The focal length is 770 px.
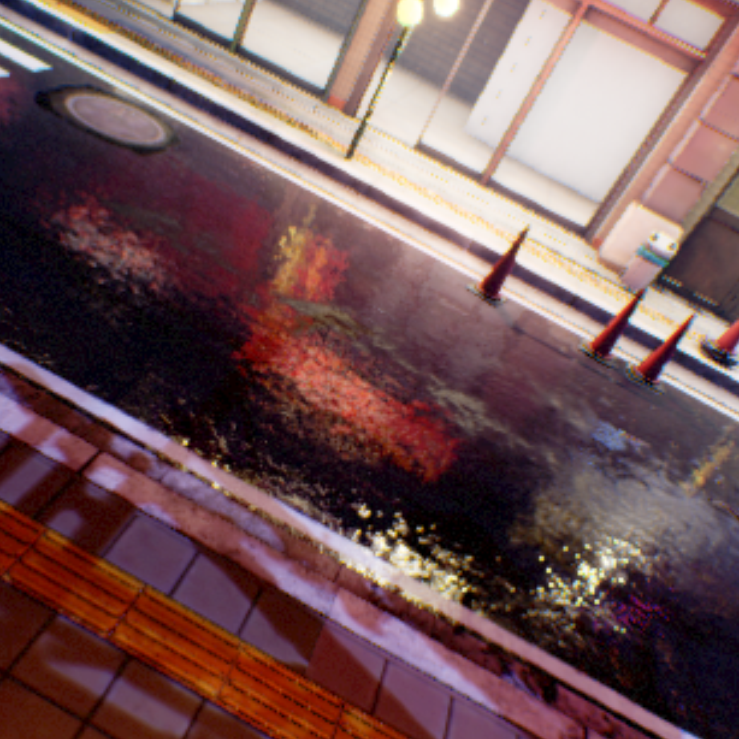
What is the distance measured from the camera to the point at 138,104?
864 cm

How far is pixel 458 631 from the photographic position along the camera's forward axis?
4262 mm

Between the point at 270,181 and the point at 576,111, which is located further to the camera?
the point at 576,111

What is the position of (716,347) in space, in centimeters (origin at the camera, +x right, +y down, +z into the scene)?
(401, -25, 948)

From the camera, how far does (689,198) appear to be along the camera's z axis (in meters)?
10.3

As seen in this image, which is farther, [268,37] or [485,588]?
[268,37]

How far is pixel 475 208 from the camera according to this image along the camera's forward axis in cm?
1042

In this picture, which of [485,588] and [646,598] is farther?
[646,598]

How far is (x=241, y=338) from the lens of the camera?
5.68m

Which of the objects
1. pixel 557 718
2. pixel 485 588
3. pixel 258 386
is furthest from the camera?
pixel 258 386

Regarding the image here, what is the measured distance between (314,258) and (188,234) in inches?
50.9

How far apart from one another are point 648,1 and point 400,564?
11224mm

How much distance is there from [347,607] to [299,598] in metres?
0.26

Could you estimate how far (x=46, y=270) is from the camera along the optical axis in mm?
5227

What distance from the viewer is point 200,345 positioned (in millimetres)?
5358

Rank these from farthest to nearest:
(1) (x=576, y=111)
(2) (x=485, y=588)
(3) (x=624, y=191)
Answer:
(1) (x=576, y=111) → (3) (x=624, y=191) → (2) (x=485, y=588)

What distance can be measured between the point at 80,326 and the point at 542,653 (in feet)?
11.4

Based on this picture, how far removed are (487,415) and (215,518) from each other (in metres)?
3.17

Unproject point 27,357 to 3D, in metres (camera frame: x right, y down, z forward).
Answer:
(-2.06, -0.07, 4.43)

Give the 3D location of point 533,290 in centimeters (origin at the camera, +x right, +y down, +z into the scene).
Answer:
(189, -94, 940)

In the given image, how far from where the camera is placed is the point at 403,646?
3.72 meters

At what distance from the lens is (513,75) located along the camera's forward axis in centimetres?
1327

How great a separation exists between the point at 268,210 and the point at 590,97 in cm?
762
